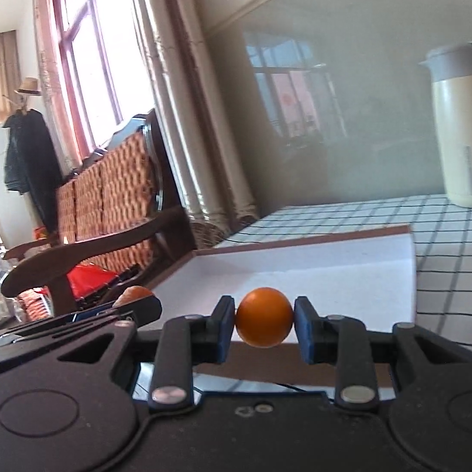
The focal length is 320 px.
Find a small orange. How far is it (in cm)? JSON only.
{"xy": [264, 317], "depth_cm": 12.5}
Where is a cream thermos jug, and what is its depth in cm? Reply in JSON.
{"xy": [469, 119], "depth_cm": 39.5}
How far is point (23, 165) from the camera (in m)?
1.744
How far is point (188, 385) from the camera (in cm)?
6.0
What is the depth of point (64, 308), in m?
0.657
